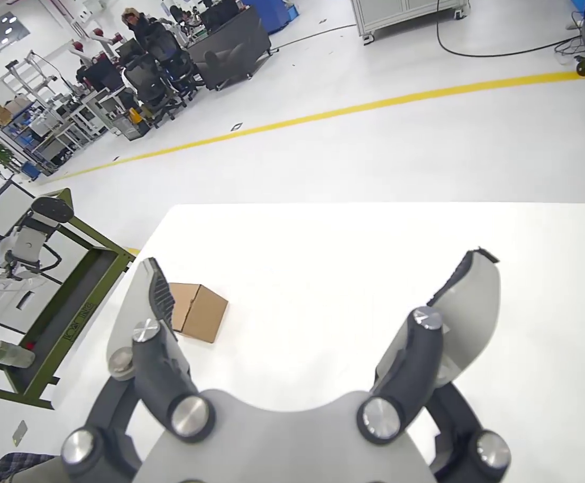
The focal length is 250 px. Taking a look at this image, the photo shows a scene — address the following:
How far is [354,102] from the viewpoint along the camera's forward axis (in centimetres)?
203.2

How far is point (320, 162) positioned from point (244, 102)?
2.09 meters

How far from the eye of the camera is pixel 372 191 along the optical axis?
1.37 meters

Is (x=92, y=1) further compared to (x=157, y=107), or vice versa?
(x=92, y=1)

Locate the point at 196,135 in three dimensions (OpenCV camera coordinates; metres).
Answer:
(-1.257, -1.344, 3.240)

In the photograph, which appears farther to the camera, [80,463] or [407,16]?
[407,16]

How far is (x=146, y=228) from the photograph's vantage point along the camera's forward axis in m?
2.29

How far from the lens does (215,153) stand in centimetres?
264.3

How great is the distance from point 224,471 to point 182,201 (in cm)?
250.6

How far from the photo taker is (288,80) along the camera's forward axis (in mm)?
3034

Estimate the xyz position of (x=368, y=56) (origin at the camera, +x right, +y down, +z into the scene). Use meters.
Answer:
(0.750, -1.846, 2.465)

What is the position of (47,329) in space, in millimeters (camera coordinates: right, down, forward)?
(-1067, 382, 1037)

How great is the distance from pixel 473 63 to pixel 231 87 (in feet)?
11.13

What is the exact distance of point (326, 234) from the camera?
0.48 meters

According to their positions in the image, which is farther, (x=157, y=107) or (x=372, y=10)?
(x=157, y=107)

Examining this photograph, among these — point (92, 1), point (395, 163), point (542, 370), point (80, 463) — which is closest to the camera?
point (80, 463)

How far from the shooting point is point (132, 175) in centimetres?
341.4

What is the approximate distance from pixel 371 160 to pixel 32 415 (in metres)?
2.59

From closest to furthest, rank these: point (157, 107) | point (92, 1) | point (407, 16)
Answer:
point (407, 16), point (157, 107), point (92, 1)

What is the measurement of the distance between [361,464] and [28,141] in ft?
22.33

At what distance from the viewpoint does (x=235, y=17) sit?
3.28m

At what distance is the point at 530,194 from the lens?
97.1 centimetres

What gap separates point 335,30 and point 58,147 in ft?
17.85
